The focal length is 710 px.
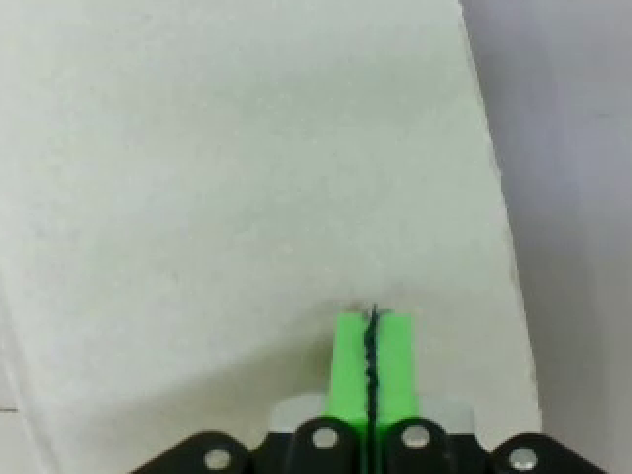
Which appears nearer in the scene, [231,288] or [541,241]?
[231,288]

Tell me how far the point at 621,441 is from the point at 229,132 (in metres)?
0.17

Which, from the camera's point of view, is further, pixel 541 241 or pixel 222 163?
pixel 541 241

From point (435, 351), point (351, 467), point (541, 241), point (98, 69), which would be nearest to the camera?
point (351, 467)

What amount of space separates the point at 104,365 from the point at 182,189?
4.1 centimetres

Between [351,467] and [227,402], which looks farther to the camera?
[227,402]

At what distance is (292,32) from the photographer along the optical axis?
138 mm

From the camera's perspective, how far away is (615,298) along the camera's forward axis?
21.2cm

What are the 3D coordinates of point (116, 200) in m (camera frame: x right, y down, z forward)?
(-0.040, -0.007, 0.138)

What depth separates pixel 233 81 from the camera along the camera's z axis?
0.14 m

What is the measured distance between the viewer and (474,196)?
0.15 metres

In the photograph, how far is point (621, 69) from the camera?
0.20 m

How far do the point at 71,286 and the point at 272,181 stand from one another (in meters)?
0.05

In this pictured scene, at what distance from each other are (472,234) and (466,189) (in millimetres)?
10

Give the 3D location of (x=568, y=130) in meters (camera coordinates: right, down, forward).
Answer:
(0.079, -0.032, 0.207)

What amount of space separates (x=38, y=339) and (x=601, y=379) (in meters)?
0.17

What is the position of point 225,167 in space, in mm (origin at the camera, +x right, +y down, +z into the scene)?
(-18, -14, 141)

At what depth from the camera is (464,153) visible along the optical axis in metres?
0.15

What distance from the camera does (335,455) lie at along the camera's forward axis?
0.10 m

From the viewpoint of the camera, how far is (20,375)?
13.9 cm

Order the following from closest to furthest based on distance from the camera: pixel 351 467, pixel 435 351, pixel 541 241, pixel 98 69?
pixel 351 467
pixel 98 69
pixel 435 351
pixel 541 241

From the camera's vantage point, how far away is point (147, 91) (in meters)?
0.14
